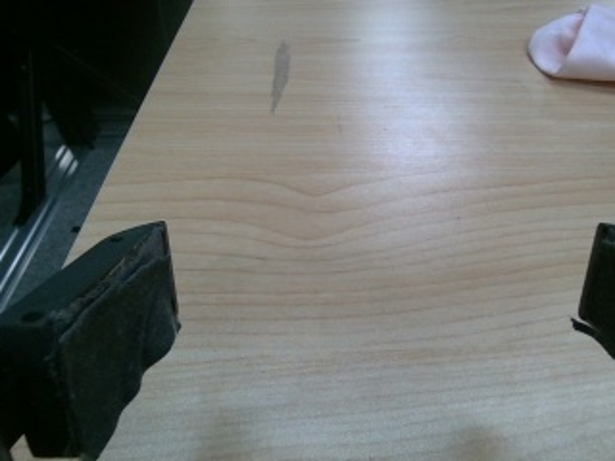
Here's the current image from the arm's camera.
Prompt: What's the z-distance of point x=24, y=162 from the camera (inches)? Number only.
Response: 41.6

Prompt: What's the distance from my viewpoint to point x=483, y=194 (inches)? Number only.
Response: 6.9

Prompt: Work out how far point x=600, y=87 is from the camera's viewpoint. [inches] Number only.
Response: 9.4

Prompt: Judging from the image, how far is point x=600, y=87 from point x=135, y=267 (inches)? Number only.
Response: 11.0

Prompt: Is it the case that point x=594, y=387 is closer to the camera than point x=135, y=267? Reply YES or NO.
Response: NO

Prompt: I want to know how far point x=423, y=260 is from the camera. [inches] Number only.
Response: 5.9

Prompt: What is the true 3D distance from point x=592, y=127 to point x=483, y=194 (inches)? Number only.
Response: 3.6

